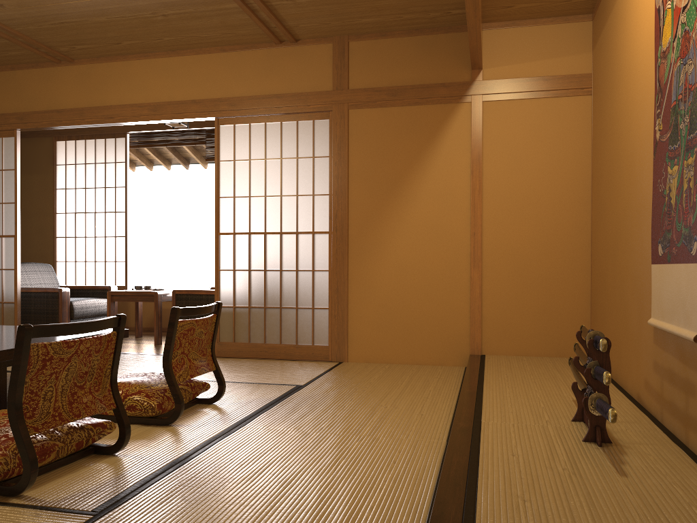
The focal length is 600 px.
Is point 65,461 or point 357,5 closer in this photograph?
point 65,461

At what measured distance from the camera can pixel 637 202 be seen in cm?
291

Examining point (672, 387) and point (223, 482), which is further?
point (672, 387)

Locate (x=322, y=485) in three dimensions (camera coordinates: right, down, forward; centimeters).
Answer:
(-9, 70, 201)

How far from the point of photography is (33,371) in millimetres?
1951

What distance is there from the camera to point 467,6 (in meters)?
3.33

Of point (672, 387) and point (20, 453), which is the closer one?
point (20, 453)

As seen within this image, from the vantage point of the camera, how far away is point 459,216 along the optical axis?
444cm

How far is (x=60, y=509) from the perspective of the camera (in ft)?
5.94

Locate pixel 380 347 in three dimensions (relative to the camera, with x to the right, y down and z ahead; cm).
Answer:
(24, 56, 458)

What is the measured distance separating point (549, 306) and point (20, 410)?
135 inches

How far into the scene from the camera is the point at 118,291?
5.71 m

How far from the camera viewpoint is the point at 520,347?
4.35 m

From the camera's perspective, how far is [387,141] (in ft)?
14.9

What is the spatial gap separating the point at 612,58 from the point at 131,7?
123 inches

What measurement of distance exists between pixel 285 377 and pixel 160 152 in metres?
5.49

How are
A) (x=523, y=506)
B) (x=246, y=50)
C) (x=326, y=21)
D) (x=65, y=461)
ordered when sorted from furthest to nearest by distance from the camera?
1. (x=246, y=50)
2. (x=326, y=21)
3. (x=65, y=461)
4. (x=523, y=506)

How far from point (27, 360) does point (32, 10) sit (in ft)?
10.8

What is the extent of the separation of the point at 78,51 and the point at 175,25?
1.09 m

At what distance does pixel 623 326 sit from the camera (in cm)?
321

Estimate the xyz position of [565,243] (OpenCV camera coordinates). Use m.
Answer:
(1.54, -0.21, 4.27)

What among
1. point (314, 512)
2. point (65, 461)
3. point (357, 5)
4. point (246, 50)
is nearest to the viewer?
point (314, 512)

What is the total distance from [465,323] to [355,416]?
1.73m
